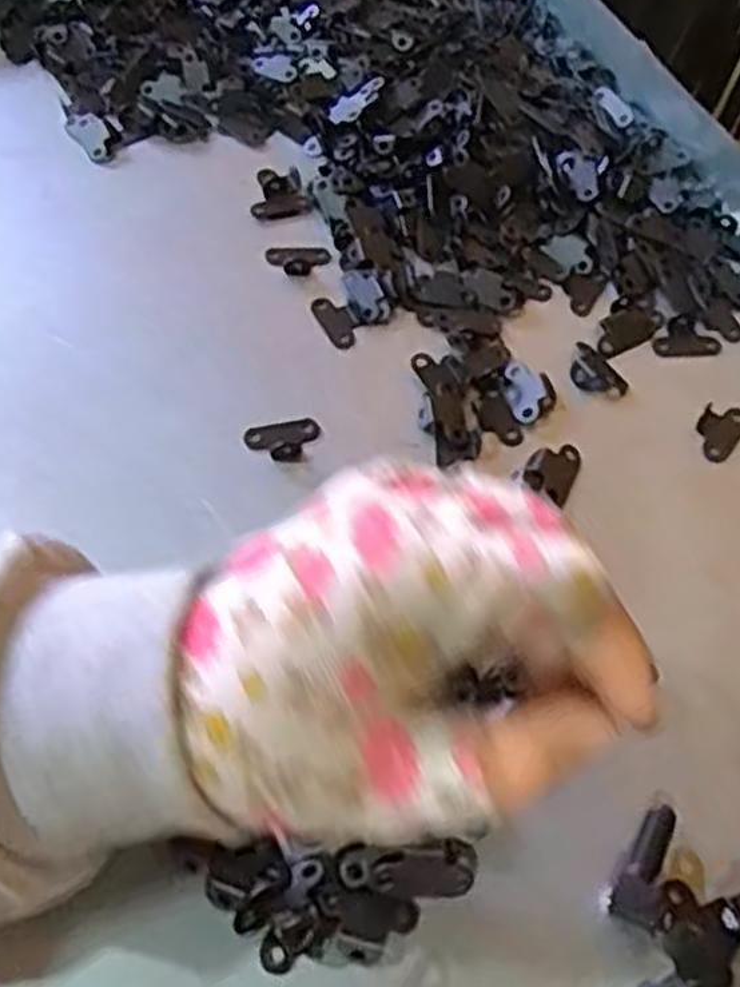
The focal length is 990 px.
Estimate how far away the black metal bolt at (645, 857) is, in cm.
29.0
